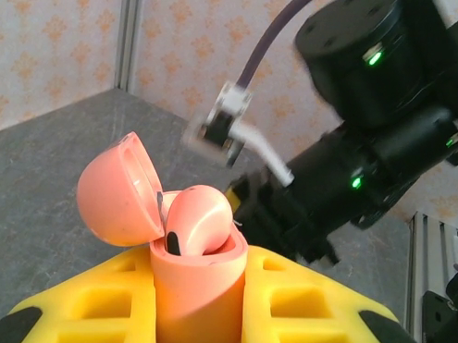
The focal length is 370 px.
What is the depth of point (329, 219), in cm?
23.5
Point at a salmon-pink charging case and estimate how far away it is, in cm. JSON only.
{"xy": [118, 188], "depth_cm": 6.9}
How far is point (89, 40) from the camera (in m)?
0.807
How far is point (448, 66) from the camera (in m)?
0.201
